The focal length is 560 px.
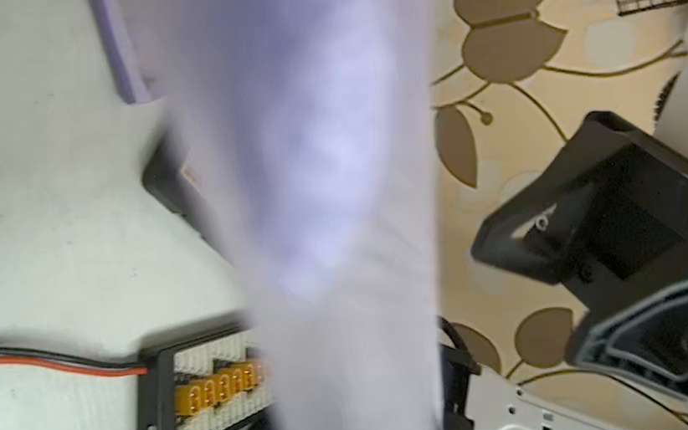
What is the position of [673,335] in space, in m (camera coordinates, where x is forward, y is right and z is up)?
(0.200, 0.117, -0.039)

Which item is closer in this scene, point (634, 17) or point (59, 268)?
point (59, 268)

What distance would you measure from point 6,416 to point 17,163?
0.12 metres

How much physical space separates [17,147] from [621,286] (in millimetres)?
307

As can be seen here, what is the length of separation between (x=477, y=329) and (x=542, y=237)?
0.63 meters

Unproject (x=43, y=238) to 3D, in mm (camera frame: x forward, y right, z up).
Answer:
(338, -167, -9)

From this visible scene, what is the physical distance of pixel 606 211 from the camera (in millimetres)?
233

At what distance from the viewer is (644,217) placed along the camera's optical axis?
0.744 ft

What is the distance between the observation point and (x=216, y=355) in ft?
1.42

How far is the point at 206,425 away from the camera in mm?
421

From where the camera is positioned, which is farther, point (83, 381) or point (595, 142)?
point (83, 381)

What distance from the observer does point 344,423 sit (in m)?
0.09

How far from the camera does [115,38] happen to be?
1.201 ft

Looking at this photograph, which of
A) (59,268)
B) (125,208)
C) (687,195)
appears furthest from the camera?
(125,208)

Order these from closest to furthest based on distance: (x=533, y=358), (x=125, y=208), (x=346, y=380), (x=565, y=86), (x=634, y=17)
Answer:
(x=346, y=380)
(x=125, y=208)
(x=634, y=17)
(x=565, y=86)
(x=533, y=358)

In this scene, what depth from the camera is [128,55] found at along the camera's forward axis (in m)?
0.37

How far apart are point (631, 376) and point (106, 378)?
29.9 cm

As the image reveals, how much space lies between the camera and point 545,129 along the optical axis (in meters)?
0.69

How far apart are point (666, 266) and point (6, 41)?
1.103 ft

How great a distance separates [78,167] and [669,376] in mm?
323

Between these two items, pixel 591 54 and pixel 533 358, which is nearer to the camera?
pixel 591 54

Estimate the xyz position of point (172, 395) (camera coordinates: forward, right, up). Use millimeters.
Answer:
(398, -107, -103)

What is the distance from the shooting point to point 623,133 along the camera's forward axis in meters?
0.22
